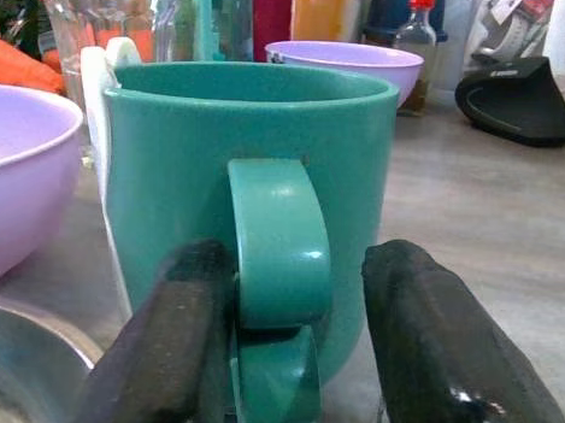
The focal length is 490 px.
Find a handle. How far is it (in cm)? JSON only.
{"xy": [283, 248], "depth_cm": 8.5}
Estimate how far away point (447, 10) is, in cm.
49.0
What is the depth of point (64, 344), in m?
0.125
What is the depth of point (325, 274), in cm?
8.6
